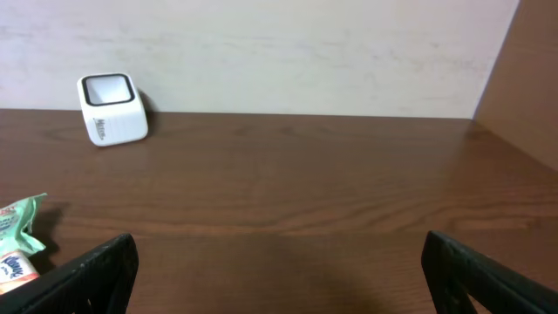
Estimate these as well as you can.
What distance is the white barcode scanner from the camera at? In inches, please.
Answer:
17.4
Does the end effector have to travel left to line up with the white barcode scanner? Reply YES or NO.
Answer:
YES
In which direction and by how much should the end effector translate sideways to align with the packet seen at (20, 245)? In inches, please. Use signs: + is right.
Answer:
-9.1
Project the fingertip-to-packet seen at (20, 245) vector onto the approach axis: how long is it? In inches, please.
Answer:
4.9
